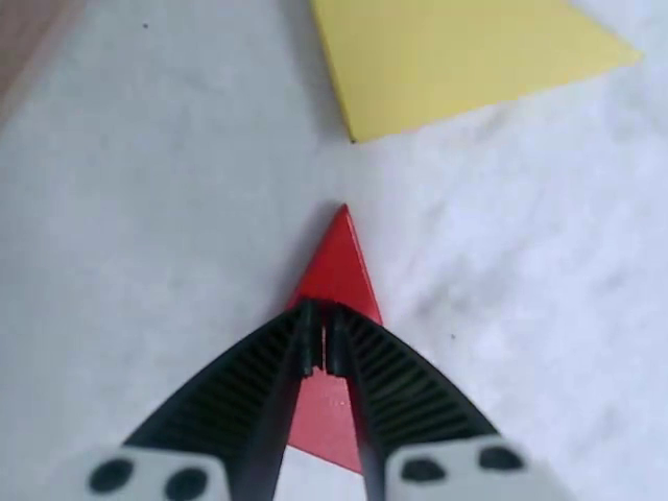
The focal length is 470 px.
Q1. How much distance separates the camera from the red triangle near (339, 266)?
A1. approx. 12 cm

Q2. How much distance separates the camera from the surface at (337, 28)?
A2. approx. 10 cm

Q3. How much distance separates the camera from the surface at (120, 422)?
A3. approx. 14 cm

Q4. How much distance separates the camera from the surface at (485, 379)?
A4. approx. 13 cm

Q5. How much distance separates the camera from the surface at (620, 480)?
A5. approx. 15 cm

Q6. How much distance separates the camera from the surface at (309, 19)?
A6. approx. 10 cm

